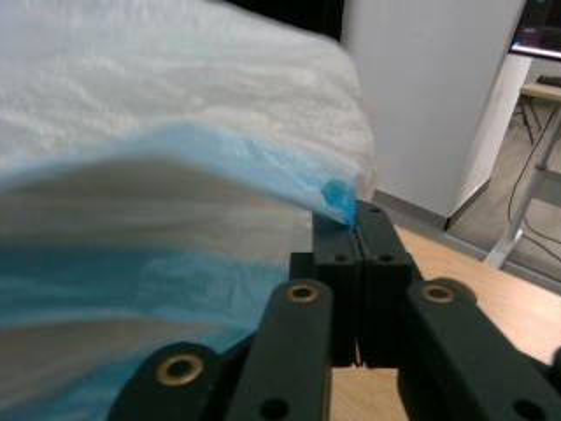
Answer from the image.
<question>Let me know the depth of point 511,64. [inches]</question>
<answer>60.6in.</answer>
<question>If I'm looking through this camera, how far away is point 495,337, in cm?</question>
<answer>5.9cm.</answer>
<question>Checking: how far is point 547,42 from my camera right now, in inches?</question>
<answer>53.9in.</answer>
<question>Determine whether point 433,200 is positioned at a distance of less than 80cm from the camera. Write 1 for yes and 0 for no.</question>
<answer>0</answer>
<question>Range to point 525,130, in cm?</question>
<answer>376.6cm.</answer>
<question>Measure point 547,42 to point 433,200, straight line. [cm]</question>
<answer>77.9cm.</answer>
